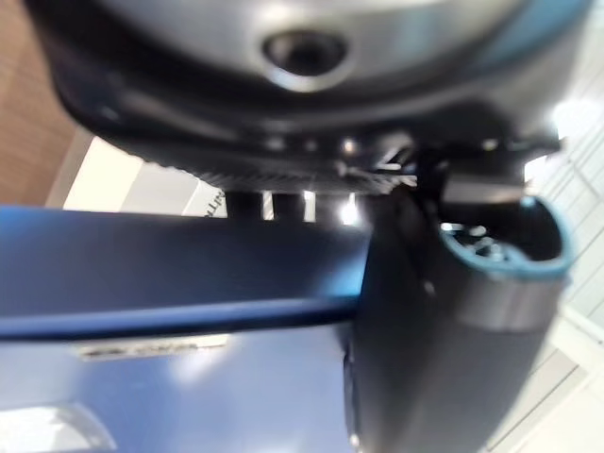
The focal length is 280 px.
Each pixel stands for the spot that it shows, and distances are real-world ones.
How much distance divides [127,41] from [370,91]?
39mm

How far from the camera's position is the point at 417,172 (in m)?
0.06

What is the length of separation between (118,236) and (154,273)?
19mm

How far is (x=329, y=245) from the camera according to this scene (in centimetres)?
9.3

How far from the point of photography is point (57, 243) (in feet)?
0.26

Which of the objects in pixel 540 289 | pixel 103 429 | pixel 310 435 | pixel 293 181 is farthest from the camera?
pixel 310 435

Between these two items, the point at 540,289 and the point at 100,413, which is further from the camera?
the point at 100,413

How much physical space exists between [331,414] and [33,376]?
92mm

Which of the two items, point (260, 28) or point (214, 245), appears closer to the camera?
point (260, 28)

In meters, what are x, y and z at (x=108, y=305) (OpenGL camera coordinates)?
(-0.050, -0.015, -0.068)

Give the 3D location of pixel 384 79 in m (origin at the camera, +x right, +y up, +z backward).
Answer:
(0.012, 0.028, -0.049)

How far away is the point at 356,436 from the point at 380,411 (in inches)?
0.71

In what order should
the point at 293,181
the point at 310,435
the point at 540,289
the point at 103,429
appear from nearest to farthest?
the point at 540,289 < the point at 293,181 < the point at 103,429 < the point at 310,435

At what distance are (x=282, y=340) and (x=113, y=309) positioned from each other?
43 millimetres

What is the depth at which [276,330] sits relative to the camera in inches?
3.04

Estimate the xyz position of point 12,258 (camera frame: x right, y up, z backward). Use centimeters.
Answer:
(-7.9, -0.4, -7.3)

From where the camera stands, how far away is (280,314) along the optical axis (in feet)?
0.25

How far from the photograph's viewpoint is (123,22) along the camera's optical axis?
40mm

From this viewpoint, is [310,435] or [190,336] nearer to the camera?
[190,336]

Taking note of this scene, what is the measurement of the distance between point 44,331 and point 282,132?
2.81 inches

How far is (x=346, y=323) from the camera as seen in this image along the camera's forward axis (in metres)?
0.08

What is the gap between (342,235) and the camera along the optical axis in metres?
0.10

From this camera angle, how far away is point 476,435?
0.06 metres
